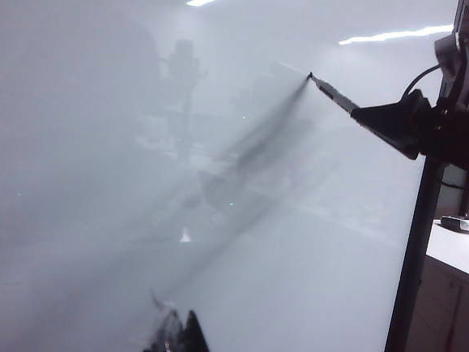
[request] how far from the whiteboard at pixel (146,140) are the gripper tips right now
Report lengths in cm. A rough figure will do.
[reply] Around 37 cm, I'd say.
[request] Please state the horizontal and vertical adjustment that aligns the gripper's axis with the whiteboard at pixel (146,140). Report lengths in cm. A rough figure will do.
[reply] The gripper should go 8 cm to the left and 10 cm down.
